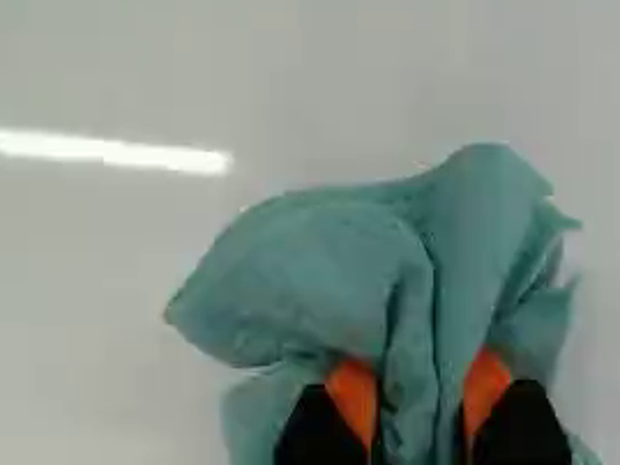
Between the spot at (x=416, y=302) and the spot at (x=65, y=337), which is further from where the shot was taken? The spot at (x=65, y=337).
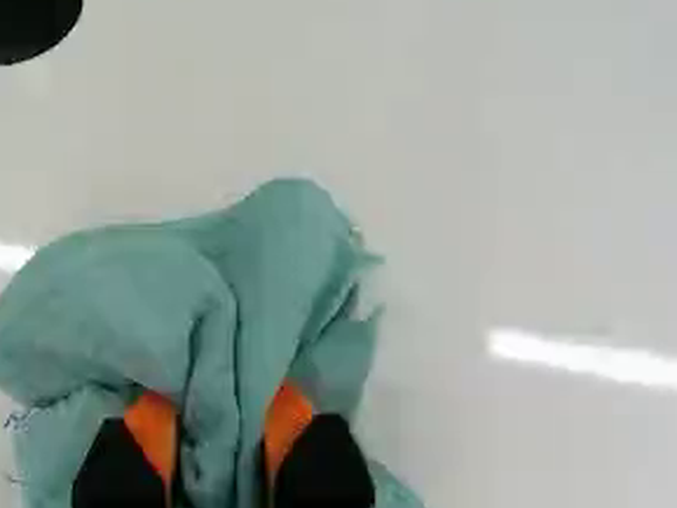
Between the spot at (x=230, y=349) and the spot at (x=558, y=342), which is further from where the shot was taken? The spot at (x=558, y=342).
